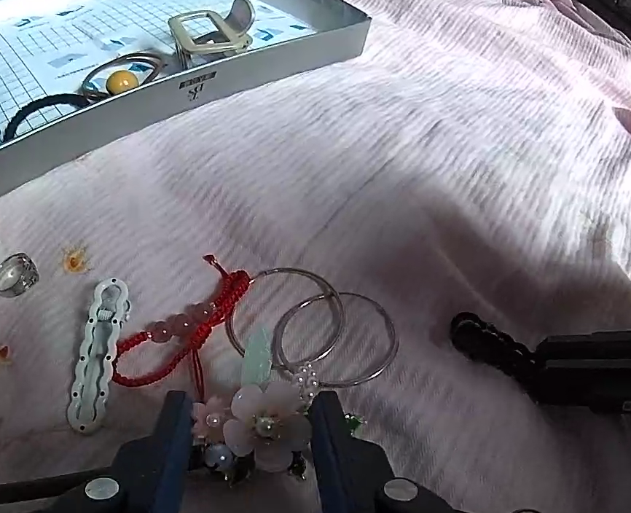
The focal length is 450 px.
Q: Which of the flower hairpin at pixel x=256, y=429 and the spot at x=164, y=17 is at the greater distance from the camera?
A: The spot at x=164, y=17
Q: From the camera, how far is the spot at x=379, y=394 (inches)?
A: 5.9 in
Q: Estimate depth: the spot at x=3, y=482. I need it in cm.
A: 10.2 cm
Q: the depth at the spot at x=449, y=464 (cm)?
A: 13.2 cm
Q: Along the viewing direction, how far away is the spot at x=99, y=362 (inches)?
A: 5.5 in
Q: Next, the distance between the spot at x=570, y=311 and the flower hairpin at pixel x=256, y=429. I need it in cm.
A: 16.0 cm
